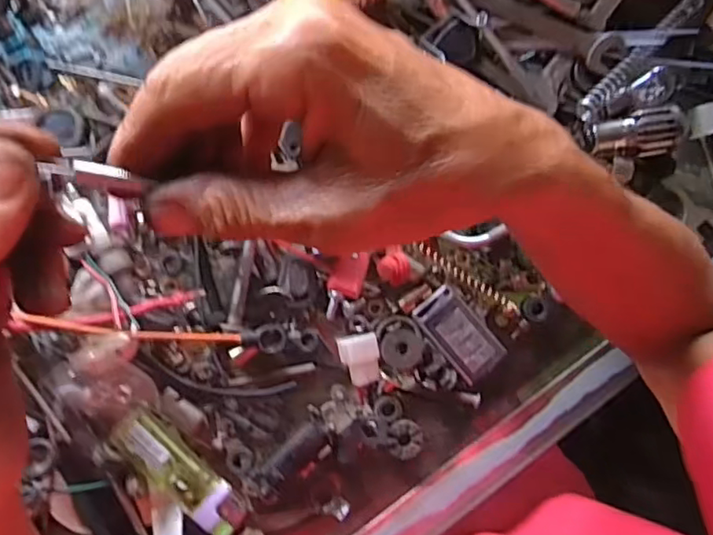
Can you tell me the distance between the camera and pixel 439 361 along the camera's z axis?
348 mm

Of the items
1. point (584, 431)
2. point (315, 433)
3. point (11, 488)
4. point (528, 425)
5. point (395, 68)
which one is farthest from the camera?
point (584, 431)

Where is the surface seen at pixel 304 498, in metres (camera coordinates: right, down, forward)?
(-0.030, 0.134, 0.342)

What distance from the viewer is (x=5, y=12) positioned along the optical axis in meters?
0.33

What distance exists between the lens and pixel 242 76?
0.15m

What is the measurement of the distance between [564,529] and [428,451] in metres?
0.09

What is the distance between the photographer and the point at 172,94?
0.514 feet

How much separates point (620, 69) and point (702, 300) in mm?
161

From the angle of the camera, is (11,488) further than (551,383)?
No

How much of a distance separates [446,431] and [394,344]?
65 mm

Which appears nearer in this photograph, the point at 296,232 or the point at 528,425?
the point at 296,232

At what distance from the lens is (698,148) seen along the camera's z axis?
15.53 inches

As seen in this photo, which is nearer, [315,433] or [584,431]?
[315,433]

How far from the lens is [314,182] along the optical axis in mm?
170

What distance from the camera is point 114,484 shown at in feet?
1.03

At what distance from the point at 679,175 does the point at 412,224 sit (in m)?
0.30

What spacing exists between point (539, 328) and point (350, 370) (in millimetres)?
123

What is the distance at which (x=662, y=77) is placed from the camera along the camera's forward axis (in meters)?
0.36

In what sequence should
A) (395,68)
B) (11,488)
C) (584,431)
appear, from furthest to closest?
(584,431) → (11,488) → (395,68)

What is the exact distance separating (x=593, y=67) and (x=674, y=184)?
0.10 meters

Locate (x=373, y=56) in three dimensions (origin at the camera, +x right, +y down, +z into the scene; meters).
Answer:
(0.004, -0.055, 0.152)

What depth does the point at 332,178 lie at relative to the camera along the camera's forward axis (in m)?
0.17

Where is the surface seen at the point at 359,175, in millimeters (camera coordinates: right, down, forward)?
(1, -26, 165)
